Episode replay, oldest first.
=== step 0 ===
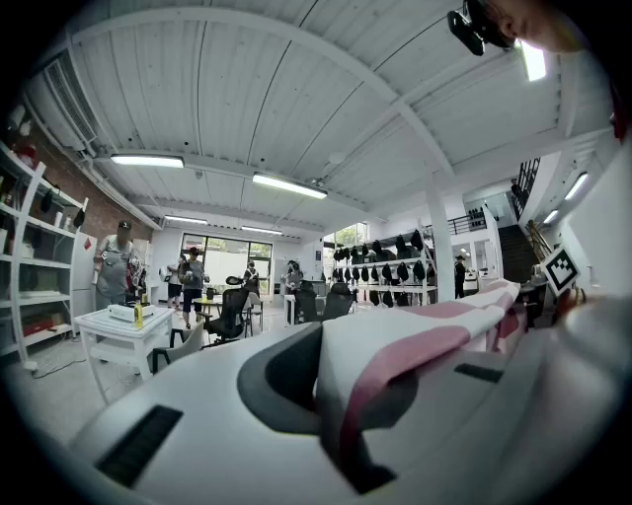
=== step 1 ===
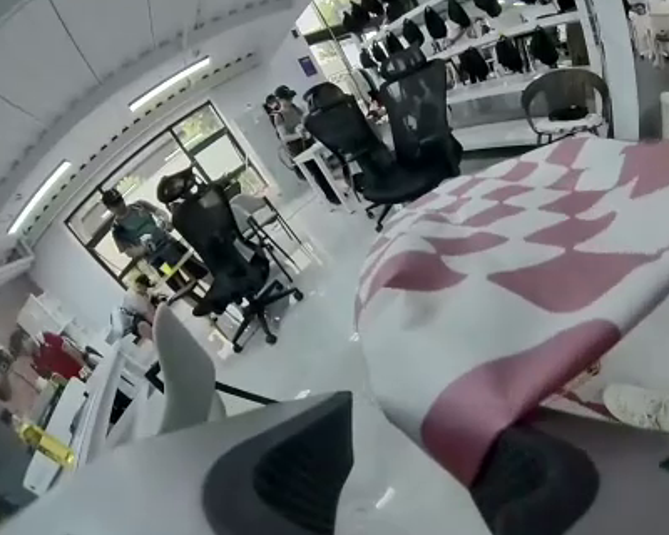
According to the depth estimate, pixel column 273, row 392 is 1.4m from the camera.
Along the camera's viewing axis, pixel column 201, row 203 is 1.4m out.
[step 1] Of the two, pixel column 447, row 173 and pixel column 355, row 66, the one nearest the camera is pixel column 447, row 173.
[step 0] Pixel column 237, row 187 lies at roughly 2.6m from the camera.
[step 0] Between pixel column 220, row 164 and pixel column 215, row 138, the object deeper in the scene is pixel column 220, row 164.
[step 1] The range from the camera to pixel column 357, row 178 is 1.8m.
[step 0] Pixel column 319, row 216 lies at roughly 4.1m from the camera.
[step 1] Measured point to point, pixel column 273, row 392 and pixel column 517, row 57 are 2.6m apart.
